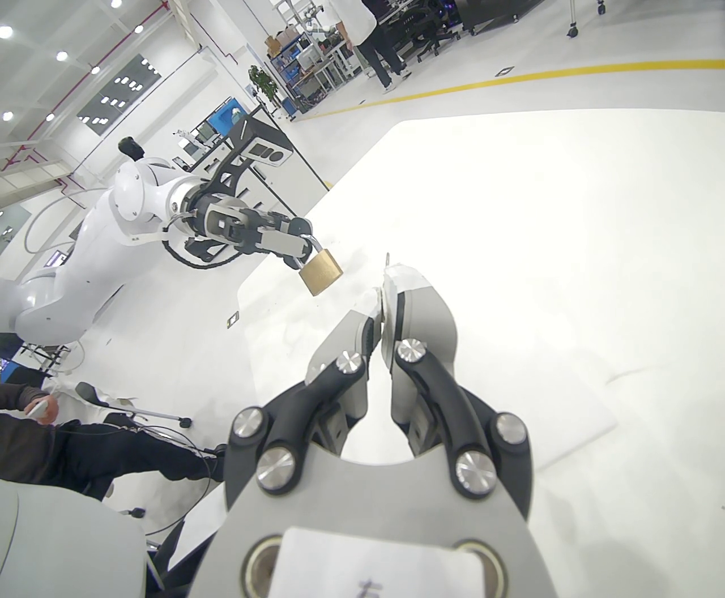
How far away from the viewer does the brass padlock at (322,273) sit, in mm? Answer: About 318 millimeters.
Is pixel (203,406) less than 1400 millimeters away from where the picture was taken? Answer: No.
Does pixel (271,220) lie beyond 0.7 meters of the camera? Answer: No.
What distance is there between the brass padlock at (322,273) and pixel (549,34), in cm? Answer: About 327.6 centimeters.
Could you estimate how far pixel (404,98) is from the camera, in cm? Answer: About 323.1 centimeters.
